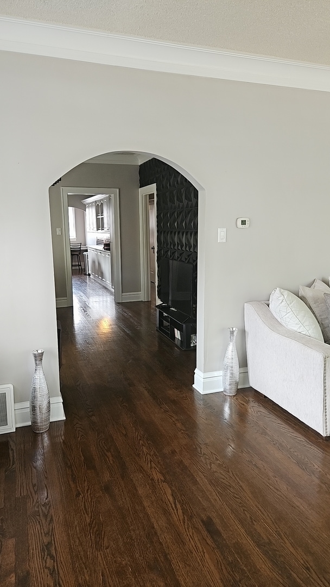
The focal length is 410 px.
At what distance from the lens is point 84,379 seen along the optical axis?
151 inches

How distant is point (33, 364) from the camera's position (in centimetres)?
295

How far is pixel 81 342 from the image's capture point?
504cm

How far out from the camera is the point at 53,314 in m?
2.96

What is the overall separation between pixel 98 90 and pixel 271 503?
281cm

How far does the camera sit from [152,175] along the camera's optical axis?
6.53m

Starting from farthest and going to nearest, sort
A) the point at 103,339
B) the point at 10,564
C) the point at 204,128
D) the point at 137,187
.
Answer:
the point at 137,187, the point at 103,339, the point at 204,128, the point at 10,564

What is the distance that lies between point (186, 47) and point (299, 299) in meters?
2.06

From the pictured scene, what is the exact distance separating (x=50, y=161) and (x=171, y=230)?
2.94 metres

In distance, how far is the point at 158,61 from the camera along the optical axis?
116 inches

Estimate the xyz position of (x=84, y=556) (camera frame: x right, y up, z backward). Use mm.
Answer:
(-356, -1160, -1794)

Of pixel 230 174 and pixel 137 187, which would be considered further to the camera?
pixel 137 187

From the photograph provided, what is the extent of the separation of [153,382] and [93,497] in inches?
64.1

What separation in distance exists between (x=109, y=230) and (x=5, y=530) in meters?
7.41

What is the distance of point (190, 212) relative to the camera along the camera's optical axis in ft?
16.0

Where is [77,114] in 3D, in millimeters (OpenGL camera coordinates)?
(-606, 1244, -2828)

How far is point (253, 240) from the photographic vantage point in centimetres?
345

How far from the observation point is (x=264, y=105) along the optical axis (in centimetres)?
331

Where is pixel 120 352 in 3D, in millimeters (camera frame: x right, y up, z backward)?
(-502, -668, -4613)

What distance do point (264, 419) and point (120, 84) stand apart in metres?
2.64

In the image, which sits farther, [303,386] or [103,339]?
[103,339]

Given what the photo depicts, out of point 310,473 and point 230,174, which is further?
point 230,174

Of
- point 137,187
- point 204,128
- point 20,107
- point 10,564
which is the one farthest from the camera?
point 137,187
